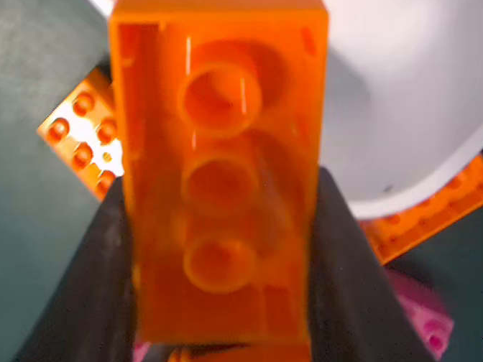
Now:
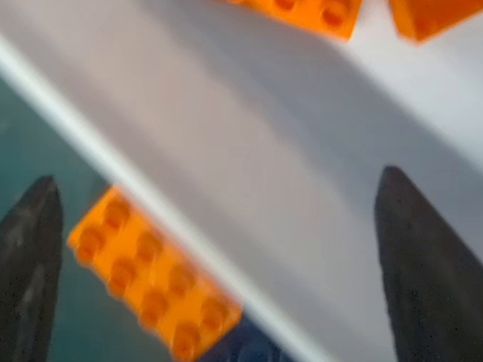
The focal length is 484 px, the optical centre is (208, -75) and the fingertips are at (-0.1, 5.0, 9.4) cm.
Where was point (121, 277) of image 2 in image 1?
[81, 157]
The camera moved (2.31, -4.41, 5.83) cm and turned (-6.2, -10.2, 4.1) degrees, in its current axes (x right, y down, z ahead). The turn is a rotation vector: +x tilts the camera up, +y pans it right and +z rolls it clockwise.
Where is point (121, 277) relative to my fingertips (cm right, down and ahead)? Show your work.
Match in image 1: (81, 157)
Lens distortion: small
Corrected for the turn = (81, 157) rotated by (6.2, 10.2, -4.1) degrees = (187, 95)
Parallax in y = 95 − 277 = -182 px
Pixels from centre = 95 − (-75) = 170 px
Depth = (focal length × move down − pixels from centre × move ahead) / parallax = (484 × (-4.41) − 170 × 5.83) / (-182) = (-2134.44 − 991.1) / (-182) = -3125.54 / (-182) = 17.2 cm
Right of the camera ≈ -3.1 cm
Down from the camera ≈ 11.8 cm
Offset = (right, down, depth) − fingertips = (-3.1, 11.8, 17.2) − (-0.1, 5.0, 9.4) = (-3.0, 6.8, 7.8) cm
Between the fingers? no
